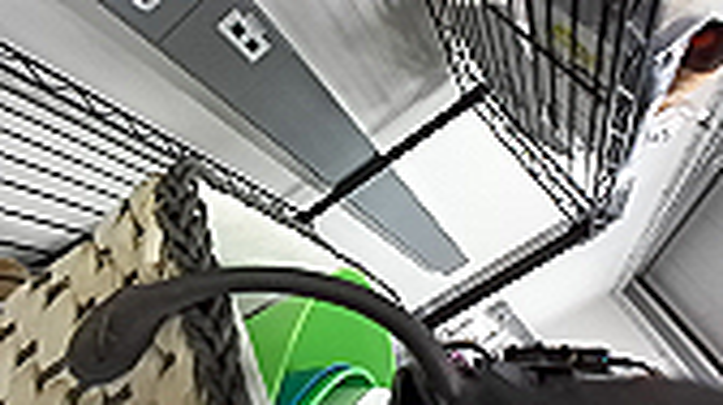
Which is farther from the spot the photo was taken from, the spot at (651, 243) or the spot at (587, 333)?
The spot at (587, 333).
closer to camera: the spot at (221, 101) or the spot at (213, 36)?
The spot at (213, 36).
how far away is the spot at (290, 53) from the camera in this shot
About 54.3 centimetres.
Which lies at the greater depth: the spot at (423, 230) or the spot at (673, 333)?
The spot at (673, 333).
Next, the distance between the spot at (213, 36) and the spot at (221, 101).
About 14.3 centimetres.
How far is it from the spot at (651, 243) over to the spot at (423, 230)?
About 273.7 centimetres.
